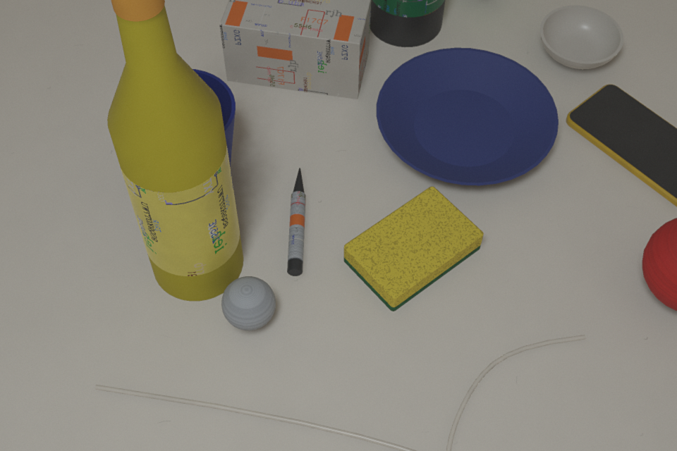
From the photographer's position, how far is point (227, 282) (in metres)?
0.736

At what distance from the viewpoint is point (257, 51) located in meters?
0.834

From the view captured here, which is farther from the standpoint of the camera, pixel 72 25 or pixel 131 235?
pixel 72 25

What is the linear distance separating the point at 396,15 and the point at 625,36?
0.238m

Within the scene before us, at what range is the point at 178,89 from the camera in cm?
56.5

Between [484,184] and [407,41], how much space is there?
19.8 centimetres

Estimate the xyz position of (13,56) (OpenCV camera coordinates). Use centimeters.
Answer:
(-32.1, -16.7, 89.1)

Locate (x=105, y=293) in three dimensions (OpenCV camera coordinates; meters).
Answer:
(-0.191, 0.056, 0.741)

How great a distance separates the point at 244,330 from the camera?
707 mm

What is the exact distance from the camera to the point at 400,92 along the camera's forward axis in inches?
33.36

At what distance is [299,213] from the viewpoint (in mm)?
772

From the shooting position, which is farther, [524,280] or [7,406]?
[524,280]

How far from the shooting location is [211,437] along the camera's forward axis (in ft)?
2.206

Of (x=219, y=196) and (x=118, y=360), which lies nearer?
(x=219, y=196)

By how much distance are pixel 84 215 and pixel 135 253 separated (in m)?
0.062

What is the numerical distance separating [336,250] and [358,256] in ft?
0.120

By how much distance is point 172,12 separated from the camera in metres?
0.928
